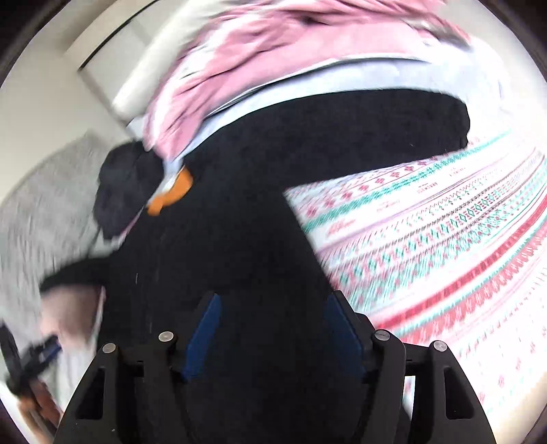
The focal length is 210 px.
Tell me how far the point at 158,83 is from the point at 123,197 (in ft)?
1.506

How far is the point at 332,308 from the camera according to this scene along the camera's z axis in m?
0.107

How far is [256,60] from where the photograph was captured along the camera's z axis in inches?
13.86

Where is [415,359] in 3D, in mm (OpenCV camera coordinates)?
(56, 48, 60)

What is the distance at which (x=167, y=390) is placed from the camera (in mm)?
45

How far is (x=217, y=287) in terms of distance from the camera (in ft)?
0.923

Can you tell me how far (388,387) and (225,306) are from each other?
0.238 m

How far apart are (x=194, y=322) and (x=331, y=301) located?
0.235ft

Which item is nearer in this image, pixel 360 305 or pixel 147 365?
pixel 147 365

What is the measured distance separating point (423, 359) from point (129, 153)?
0.949 m

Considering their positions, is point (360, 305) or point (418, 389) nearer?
point (418, 389)

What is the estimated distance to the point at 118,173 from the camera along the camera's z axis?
0.641m

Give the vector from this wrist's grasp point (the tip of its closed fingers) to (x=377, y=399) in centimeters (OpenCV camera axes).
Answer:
(2.8, 1.0, -8.7)

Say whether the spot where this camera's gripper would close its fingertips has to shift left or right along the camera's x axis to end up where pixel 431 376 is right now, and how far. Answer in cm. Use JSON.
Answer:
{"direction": "right", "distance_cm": 5.4}

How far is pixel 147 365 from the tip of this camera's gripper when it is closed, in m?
0.088

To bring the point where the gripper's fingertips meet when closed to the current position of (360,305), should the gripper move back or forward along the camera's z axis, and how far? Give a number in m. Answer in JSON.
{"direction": "forward", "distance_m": 0.077}

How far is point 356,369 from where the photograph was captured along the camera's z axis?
6.6cm

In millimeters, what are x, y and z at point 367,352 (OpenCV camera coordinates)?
(35, 43, 66)

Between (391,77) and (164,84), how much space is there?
604 mm

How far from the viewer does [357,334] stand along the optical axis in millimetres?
76

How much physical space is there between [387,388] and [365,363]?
0.056 feet

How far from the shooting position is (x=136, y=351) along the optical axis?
63 millimetres

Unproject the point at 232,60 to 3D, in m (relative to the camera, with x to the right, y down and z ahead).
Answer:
(-0.096, -0.404, 0.351)

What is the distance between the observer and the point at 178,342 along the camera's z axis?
7.1 centimetres

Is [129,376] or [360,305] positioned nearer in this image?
[129,376]
